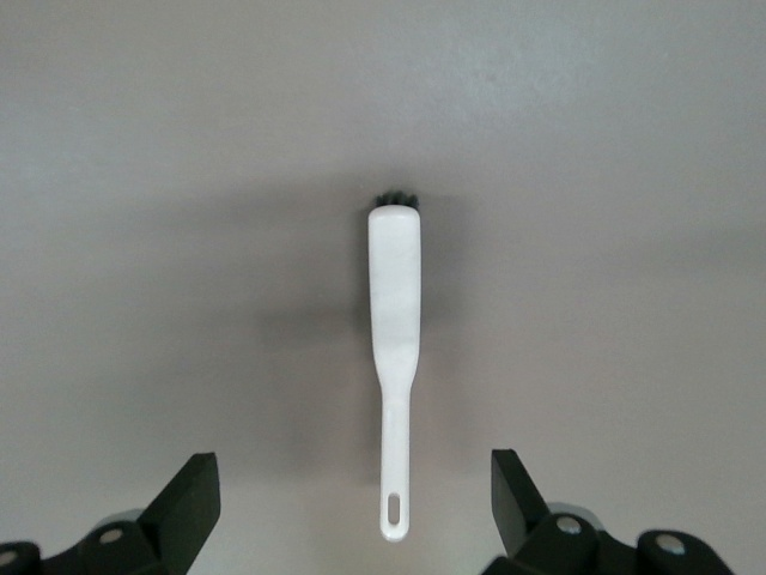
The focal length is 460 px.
Robot, how far are your fingertips from the handle?
a: 12.4 cm b: 51.4 cm c: 25.3 cm d: 104.6 cm
=> c
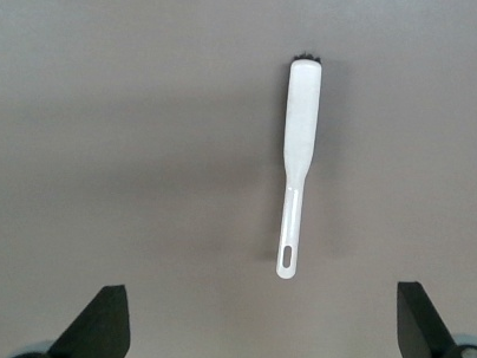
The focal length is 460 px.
Robot, how far are your fingertips from the brush handle at pixel 294,193?
a: 206.6 cm b: 44.5 cm c: 20.7 cm d: 95.9 cm
=> b
